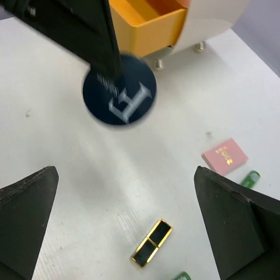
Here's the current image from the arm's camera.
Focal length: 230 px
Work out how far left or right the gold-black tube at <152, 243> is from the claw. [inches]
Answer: right by 1.6 inches
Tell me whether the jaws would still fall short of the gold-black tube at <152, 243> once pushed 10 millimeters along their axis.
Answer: yes
